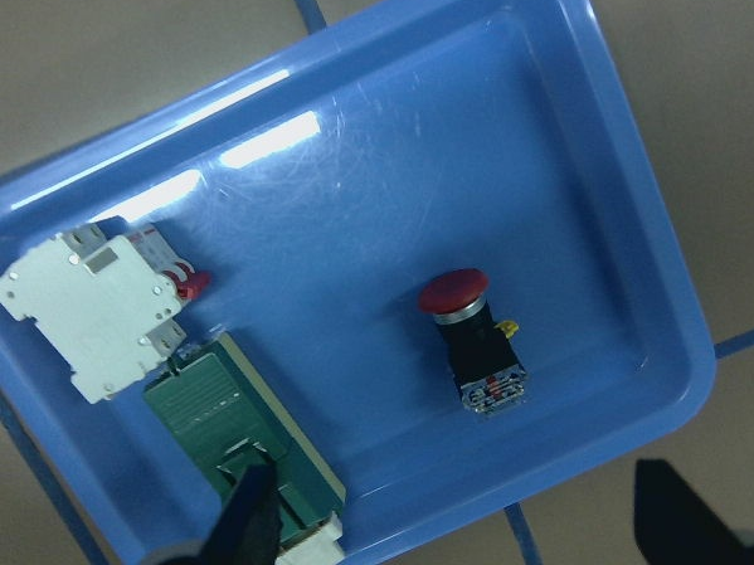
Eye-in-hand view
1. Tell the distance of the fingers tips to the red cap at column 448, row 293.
13.8 centimetres.
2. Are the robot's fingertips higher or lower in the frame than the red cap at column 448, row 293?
Lower.
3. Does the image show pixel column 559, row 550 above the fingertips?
No.
